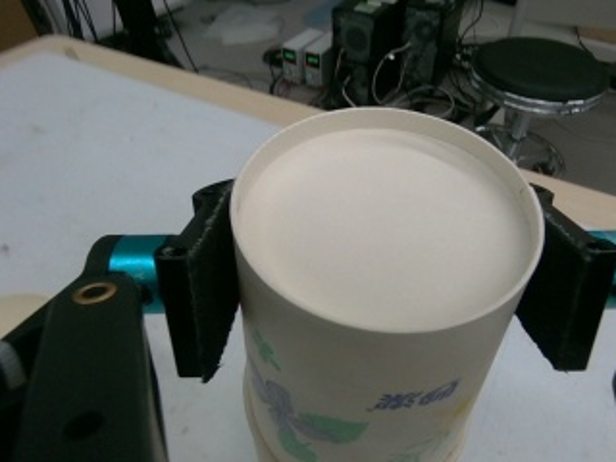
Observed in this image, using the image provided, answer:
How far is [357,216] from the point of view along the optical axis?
87 millimetres

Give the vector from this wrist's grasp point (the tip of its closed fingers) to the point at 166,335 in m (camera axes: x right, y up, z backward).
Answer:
(-0.109, -0.063, -0.170)

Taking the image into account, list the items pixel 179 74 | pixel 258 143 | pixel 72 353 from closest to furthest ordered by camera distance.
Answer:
pixel 72 353 → pixel 258 143 → pixel 179 74

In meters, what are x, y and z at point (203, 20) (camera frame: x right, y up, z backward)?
(-0.574, 1.164, -2.336)

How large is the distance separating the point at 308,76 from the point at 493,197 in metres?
1.792

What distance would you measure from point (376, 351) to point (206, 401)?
21.0 cm

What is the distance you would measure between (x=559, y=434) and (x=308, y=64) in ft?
5.591

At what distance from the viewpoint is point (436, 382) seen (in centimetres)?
7.6

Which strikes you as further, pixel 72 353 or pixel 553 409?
pixel 553 409

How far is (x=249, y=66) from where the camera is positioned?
1948 mm

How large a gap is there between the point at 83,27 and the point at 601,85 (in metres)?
1.339

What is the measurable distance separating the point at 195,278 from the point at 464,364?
0.052 metres

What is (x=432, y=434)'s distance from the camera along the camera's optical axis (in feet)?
0.296

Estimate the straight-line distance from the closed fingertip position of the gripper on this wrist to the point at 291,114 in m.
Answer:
0.396

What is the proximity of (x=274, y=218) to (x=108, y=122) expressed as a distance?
447 mm

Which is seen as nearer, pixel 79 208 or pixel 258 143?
pixel 79 208

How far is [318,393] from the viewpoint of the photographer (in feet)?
0.270

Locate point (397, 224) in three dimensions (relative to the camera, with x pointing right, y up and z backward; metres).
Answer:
(0.019, 0.001, -0.086)

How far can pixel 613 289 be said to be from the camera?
0.254ft

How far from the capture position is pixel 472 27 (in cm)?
209.3

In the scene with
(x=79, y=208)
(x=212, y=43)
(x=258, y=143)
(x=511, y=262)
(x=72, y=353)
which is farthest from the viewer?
(x=212, y=43)

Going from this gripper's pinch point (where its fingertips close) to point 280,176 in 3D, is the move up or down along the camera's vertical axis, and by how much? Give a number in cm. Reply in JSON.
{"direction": "up", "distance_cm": 1.9}

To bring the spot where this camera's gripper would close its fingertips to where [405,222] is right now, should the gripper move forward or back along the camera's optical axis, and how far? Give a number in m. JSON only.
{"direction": "back", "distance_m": 0.025}

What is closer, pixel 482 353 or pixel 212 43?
pixel 482 353

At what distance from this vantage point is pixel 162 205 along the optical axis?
1.212 ft

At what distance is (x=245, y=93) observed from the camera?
1.723 ft

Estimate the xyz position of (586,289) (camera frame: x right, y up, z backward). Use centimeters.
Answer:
(5.2, -1.1, -7.4)
